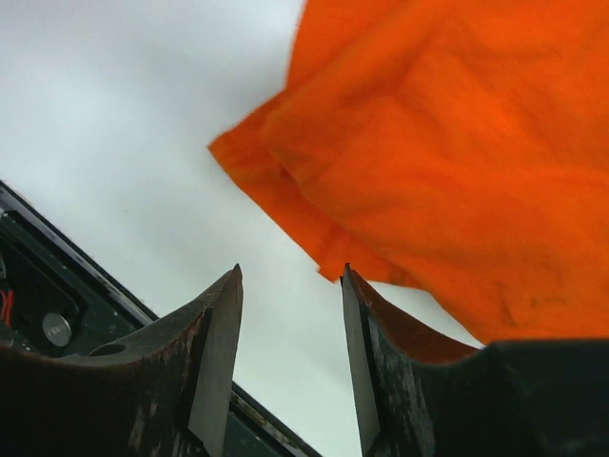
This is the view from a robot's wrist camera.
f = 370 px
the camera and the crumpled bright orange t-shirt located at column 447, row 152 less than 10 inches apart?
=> yes
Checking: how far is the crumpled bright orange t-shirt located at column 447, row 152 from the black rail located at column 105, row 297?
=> 10.5 inches
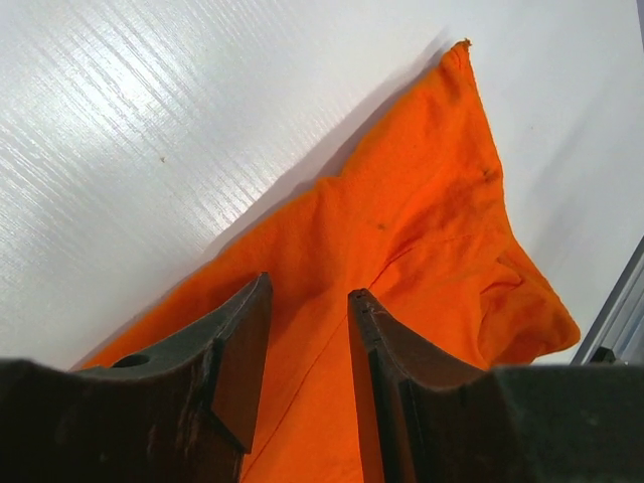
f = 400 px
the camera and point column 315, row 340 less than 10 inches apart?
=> yes
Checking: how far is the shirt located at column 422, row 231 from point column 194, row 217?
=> 4.1 inches
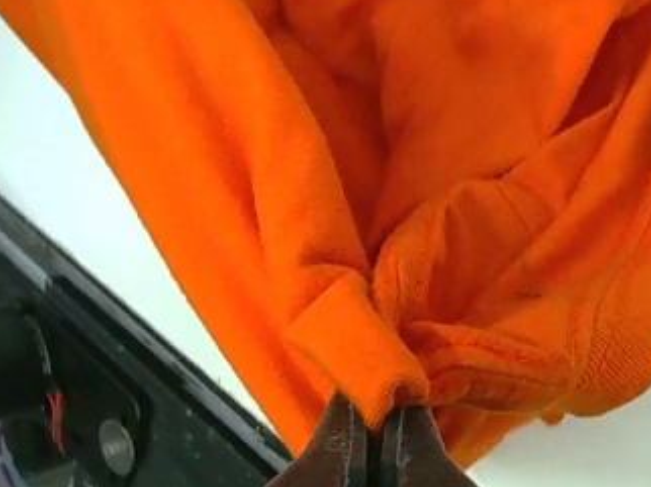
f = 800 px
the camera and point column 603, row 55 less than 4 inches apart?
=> no
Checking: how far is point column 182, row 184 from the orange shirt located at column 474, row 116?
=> 3.6 inches
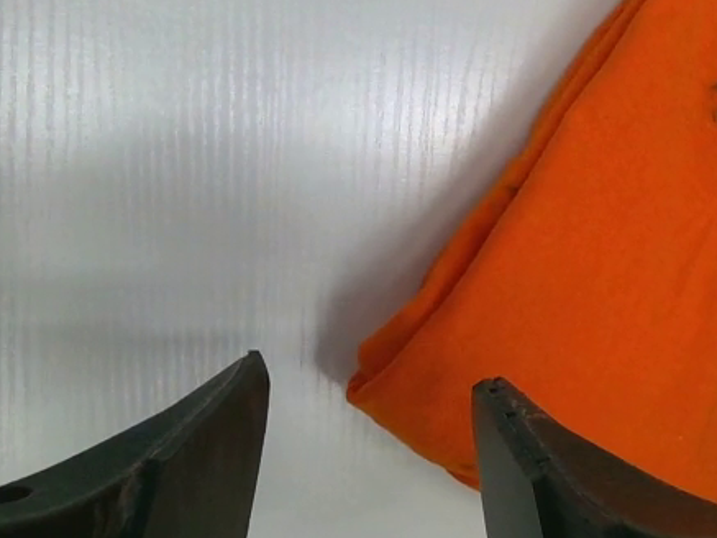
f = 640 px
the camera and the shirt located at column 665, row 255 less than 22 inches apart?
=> yes
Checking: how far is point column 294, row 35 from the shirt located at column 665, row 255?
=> 6.1 inches
